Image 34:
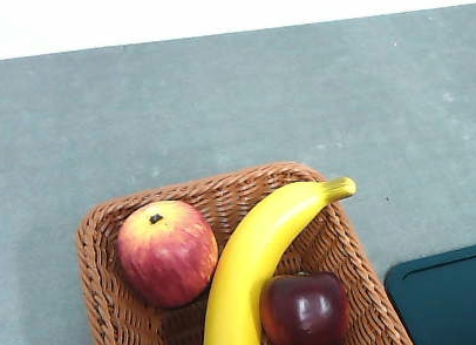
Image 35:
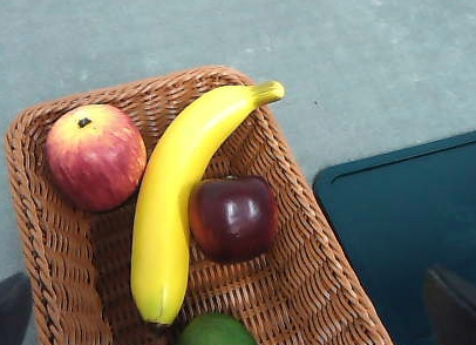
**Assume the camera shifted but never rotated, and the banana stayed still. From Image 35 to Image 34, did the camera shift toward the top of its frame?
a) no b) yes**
b

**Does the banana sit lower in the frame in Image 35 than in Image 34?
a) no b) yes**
a

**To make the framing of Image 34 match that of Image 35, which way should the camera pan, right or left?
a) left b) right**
b

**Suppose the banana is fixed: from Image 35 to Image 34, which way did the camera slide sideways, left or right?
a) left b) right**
a

